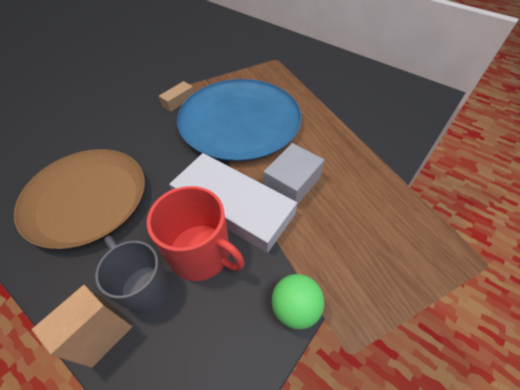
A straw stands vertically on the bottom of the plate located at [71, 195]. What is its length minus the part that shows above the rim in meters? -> 0.020m
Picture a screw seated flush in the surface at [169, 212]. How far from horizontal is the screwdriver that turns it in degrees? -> 1°
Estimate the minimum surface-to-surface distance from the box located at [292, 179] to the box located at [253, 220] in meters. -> 0.009m
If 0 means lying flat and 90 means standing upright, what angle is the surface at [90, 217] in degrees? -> 0°
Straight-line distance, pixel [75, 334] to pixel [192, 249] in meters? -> 0.145m
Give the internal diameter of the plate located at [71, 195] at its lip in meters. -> 0.201m
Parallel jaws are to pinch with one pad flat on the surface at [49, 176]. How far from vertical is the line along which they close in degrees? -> 43°
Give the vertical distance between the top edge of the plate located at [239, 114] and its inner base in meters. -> 0.021m
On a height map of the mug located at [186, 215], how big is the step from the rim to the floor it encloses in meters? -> 0.098m
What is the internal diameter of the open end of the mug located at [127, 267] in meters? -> 0.068m
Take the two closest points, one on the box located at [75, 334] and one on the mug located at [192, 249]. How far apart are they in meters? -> 0.084m
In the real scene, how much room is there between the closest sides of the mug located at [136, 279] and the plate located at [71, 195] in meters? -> 0.029m
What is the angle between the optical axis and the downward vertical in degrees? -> 37°
